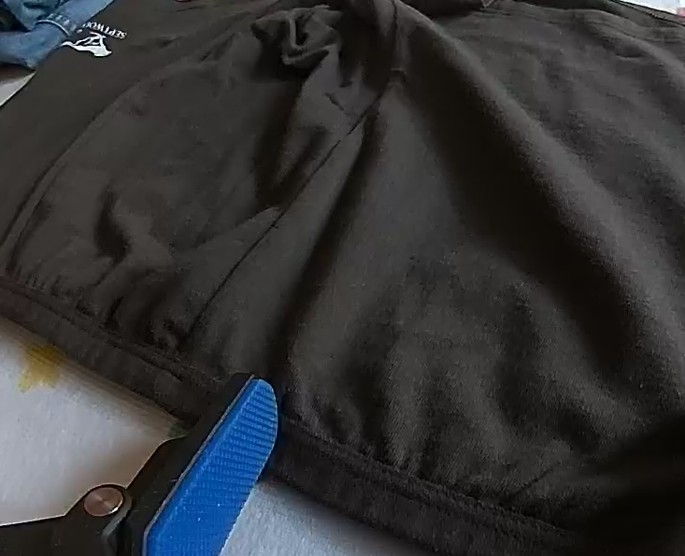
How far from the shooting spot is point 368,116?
0.165 metres

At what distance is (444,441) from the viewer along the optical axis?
96 millimetres

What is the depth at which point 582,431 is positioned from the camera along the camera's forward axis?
0.090m

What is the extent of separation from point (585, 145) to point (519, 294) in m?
0.052

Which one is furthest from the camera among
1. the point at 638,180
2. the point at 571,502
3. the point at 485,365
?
the point at 638,180

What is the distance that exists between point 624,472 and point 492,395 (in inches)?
1.05

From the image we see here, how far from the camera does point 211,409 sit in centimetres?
9.5

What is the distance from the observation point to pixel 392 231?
0.133 meters

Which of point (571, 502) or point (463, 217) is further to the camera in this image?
point (463, 217)

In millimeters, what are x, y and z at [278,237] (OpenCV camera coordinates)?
(-15, -9, 136)

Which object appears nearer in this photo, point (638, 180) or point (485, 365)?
point (485, 365)

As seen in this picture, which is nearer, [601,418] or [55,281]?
[601,418]

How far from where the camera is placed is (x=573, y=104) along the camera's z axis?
15.4 centimetres

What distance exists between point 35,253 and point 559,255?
0.139 m

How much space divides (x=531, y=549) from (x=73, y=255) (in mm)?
131

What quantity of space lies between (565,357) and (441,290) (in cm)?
3.0

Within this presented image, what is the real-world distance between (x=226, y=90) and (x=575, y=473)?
0.553ft

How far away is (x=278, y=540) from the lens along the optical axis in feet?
0.308

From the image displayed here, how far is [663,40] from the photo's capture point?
0.584 feet

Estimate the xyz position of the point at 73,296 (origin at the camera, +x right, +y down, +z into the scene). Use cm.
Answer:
(-6.9, 0.6, 14.0)

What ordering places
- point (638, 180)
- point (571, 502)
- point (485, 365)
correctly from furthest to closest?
point (638, 180), point (485, 365), point (571, 502)

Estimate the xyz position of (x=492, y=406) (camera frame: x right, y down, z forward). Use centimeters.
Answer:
(2.5, 2.2, 9.9)

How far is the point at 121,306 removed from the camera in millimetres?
134
